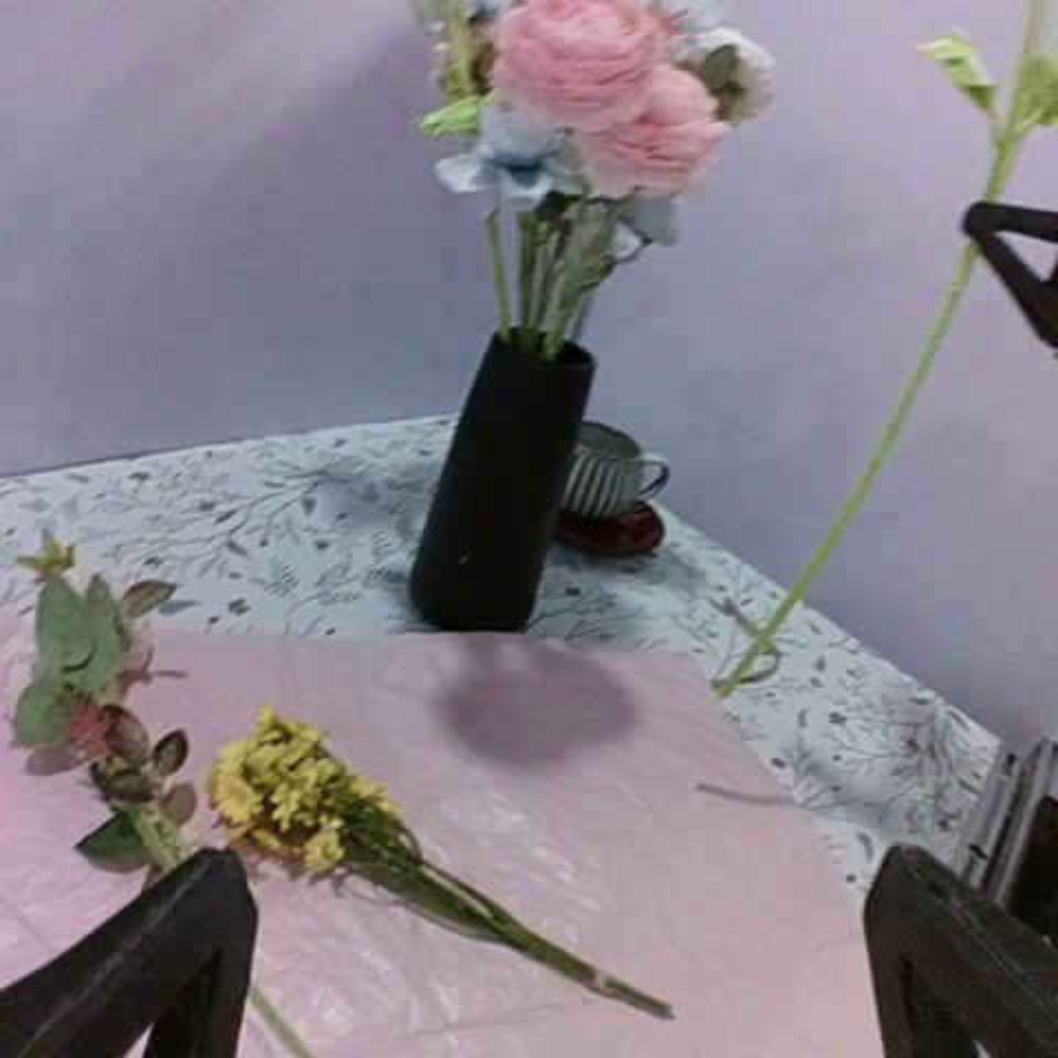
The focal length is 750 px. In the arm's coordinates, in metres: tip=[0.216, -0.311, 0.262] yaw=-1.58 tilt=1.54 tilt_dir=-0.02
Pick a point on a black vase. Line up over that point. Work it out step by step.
Black vase: at (488, 530)
Spot straight below the gripper: below the picture
Offset right in the picture ~ 0.001 m
Offset up in the picture ~ 0.382 m
Picture right, in the arm's axes = (cos(yaw), sin(yaw)) = (cos(-1.58), sin(-1.58)) = (-0.009, -1.000)
Picture up, in the arm's axes = (-sin(yaw), cos(yaw)) = (1.000, -0.009)
Move = offset right * picture right + offset up * picture up = 0.001 * (-0.009, -1.000) + 0.382 * (1.000, -0.009) = (0.382, -0.004) m
New position = tip + move = (0.216, -0.311) + (0.382, -0.004) = (0.598, -0.315) m
Distance to move = sqrt(0.382**2 + (-0.004)**2) = 0.382 m
Lined up before moving (within 0.02 m)? 0.382 >= 0.02, so no
